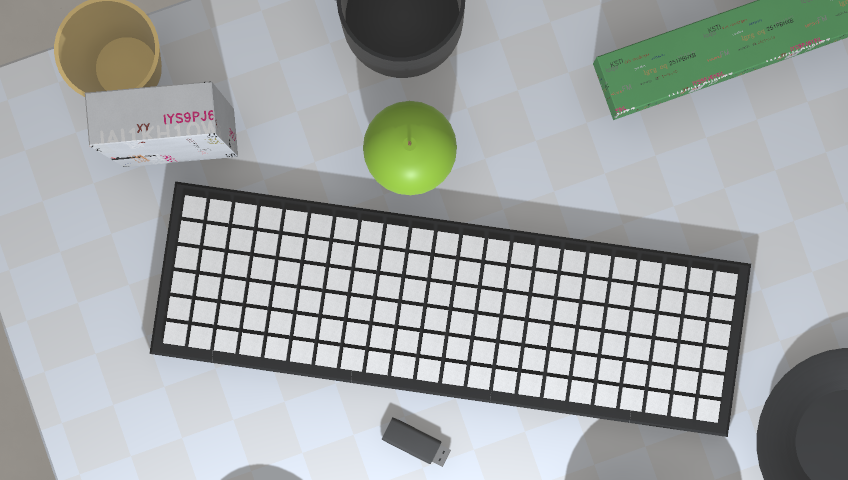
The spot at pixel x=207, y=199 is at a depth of 5 feet.
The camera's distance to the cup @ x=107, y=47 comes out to 5 feet.
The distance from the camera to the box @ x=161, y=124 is 5 feet.
